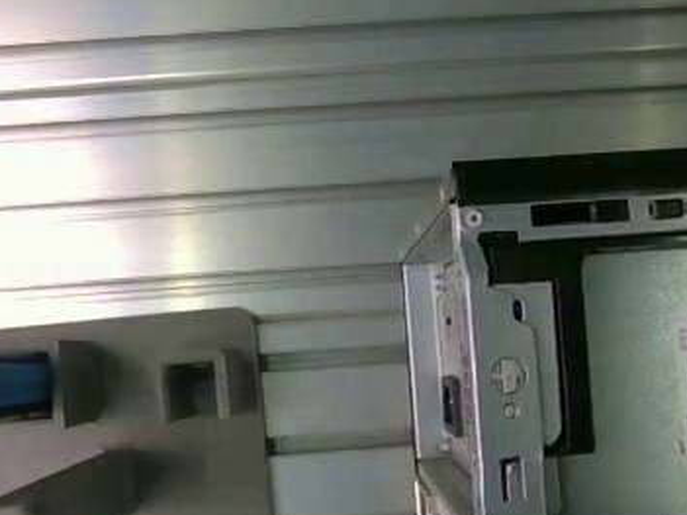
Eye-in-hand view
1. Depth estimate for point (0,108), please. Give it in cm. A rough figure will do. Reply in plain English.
The distance from the camera to point (0,108) is 38 centimetres.
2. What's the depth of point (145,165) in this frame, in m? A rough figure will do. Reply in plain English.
Point (145,165) is at a depth of 0.38 metres.
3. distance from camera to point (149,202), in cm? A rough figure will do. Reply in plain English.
Point (149,202) appears at a camera distance of 38 centimetres.
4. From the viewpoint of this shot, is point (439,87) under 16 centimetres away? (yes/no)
no
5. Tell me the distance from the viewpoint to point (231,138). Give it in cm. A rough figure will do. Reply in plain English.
The estimated depth of point (231,138) from the camera is 38 centimetres.
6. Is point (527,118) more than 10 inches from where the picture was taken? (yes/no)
yes
